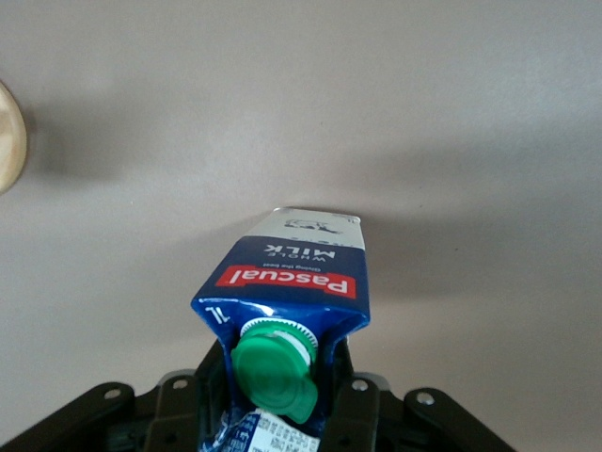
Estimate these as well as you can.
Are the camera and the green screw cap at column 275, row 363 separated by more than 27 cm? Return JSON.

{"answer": false}

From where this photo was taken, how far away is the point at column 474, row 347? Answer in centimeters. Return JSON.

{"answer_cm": 34.8}

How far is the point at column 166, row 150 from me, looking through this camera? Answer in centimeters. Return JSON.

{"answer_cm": 33.4}

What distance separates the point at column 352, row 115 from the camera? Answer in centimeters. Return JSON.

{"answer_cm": 31.6}

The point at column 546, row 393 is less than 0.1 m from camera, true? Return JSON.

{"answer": false}

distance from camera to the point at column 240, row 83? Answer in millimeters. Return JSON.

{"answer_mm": 318}

